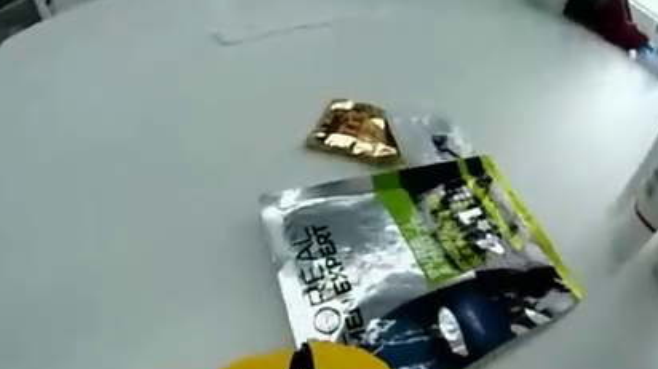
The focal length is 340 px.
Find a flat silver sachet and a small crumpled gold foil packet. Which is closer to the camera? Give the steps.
Flat silver sachet: pixel (416, 270), depth ≈ 15.0 cm
Small crumpled gold foil packet: pixel (353, 130), depth ≈ 22.7 cm
Comparison: 15.0 < 22.7
Answer: flat silver sachet
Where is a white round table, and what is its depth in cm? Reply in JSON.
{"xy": [90, 203], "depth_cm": 19.3}
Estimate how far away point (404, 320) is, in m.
0.134
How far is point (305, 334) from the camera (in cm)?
13.4
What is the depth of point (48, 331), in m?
0.133
